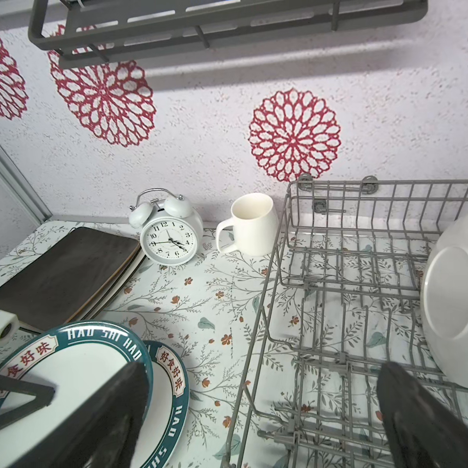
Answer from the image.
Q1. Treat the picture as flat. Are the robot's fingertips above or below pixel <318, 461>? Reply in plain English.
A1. The robot's fingertips appear above pixel <318, 461> in the picture.

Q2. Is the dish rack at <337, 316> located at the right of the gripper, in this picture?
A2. Yes

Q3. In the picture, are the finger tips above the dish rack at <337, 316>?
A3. No.

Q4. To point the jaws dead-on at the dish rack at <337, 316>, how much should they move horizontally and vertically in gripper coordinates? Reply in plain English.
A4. Aligning the claw with the dish rack at <337, 316> in the gripper's frame takes 11.2 cm right and 20.4 cm down.

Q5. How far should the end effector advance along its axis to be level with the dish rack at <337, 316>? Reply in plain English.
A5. Along the tool axis, the dish rack at <337, 316> sits beyond the tool tip by 24.4 cm.

